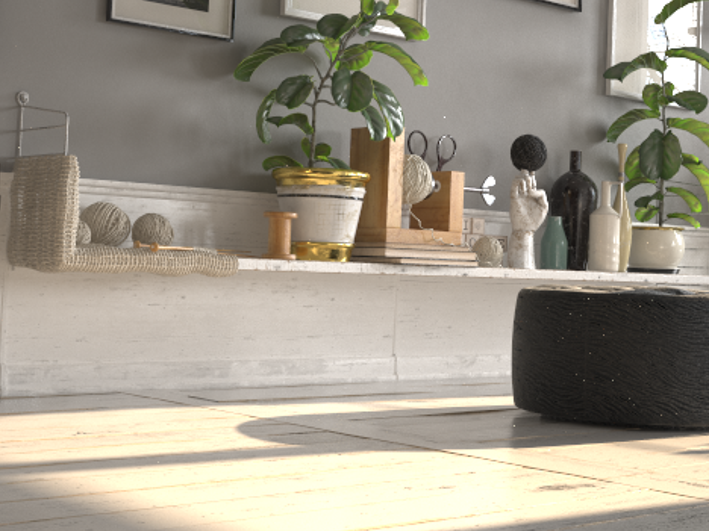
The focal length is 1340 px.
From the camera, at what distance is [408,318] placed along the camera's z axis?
4610mm

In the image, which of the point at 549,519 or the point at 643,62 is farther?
the point at 643,62

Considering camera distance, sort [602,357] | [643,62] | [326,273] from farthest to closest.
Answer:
[643,62]
[326,273]
[602,357]

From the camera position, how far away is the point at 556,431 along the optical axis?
3.20 meters

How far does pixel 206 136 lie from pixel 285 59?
384 millimetres

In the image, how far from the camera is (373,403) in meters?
3.79

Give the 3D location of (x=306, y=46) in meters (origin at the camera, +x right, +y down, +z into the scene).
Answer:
(-0.14, -0.67, 4.08)

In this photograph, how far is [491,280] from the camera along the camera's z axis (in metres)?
4.85

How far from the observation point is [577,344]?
3.31m

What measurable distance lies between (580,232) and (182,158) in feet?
5.25

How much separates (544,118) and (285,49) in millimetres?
1325

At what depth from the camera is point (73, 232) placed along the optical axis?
350 cm

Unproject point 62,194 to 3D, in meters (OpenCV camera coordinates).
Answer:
(-0.73, -0.18, 3.48)

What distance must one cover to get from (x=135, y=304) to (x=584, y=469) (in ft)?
5.82

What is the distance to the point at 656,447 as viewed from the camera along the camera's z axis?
2.97 meters

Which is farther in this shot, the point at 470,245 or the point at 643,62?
the point at 643,62

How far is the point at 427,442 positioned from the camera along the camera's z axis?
2.94m

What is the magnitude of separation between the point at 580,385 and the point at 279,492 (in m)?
1.24

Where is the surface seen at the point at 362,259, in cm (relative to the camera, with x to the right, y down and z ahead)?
(3, -2, 427)

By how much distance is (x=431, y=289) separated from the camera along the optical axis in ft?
15.3

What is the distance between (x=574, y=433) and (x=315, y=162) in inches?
60.1

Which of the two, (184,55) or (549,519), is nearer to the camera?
(549,519)

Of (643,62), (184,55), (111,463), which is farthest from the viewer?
(643,62)
